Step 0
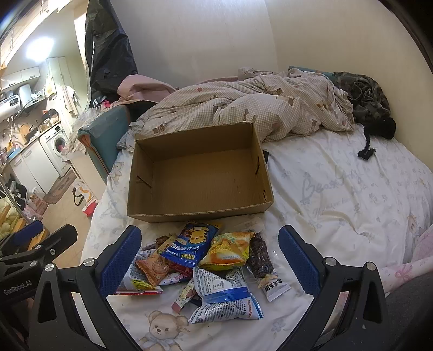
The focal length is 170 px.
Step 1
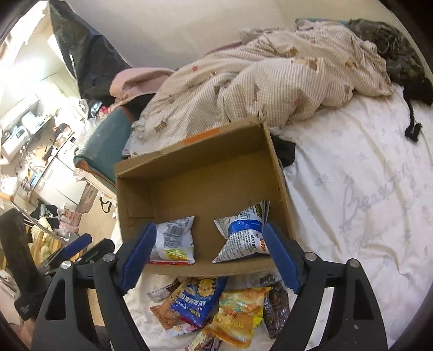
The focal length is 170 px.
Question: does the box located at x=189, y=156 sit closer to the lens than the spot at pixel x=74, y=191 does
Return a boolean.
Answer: true

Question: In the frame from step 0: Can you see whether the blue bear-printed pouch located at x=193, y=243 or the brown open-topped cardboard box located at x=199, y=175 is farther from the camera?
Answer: brown open-topped cardboard box

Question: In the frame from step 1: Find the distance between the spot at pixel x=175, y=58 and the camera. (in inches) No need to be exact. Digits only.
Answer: 48

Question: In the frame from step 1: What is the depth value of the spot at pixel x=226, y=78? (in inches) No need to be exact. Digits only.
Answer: 18

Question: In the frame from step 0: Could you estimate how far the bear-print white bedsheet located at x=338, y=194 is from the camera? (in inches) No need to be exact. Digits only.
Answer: 12

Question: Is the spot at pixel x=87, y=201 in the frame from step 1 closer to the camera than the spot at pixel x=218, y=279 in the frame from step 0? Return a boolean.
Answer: false

